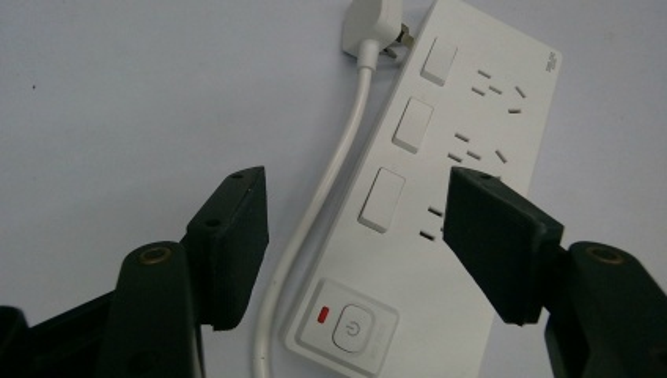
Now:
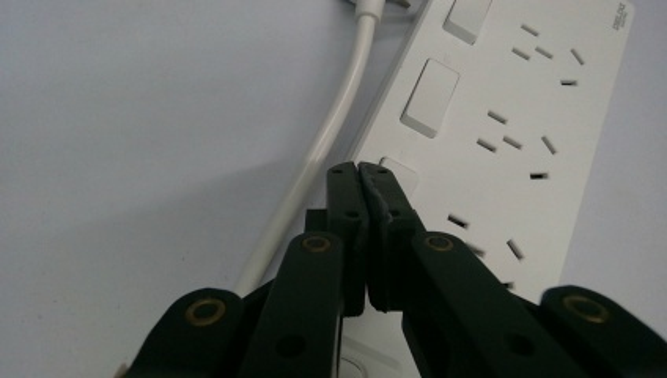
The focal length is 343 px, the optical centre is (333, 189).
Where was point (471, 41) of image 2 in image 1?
[441, 84]
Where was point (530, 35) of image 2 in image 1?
[485, 78]
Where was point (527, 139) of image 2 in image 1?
[485, 152]
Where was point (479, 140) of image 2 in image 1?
[449, 154]
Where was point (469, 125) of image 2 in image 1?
[441, 143]
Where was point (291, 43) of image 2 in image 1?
[310, 87]
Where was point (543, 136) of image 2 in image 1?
[496, 150]
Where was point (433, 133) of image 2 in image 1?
[415, 150]
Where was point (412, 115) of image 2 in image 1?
[400, 138]
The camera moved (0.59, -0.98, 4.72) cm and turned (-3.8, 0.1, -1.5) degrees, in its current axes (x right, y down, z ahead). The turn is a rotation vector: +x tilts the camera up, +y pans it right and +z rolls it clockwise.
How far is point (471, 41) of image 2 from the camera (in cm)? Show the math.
In image 1: (441, 84)
Lens distortion: small
With the camera's turn undone = (441, 84) rotated by (3.8, -0.1, 1.5) degrees = (446, 62)
Parallax in x = 446 - 471 = -25 px
Pixels from centre = 446 - 333 = 113 px
Depth = (focal length × move right - pixels from centre × move ahead) / parallax = (343 × 0.59 - 113 × 4.72) / (-25) = (202.37 - 533.36) / (-25) = -330.99 / (-25) = 13.2 cm
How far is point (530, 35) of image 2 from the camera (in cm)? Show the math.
In image 1: (485, 78)
Lens distortion: small
With the camera's turn undone = (485, 78) rotated by (3.8, -0.1, 1.5) degrees = (491, 57)
Parallax in x = 491 - 530 = -39 px
Pixels from centre = 491 - 333 = 158 px
Depth = (focal length × move right - pixels from centre × move ahead) / parallax = (343 × 0.59 - 158 × 4.72) / (-39) = (202.37 - 745.76) / (-39) = -543.39 / (-39) = 13.9 cm
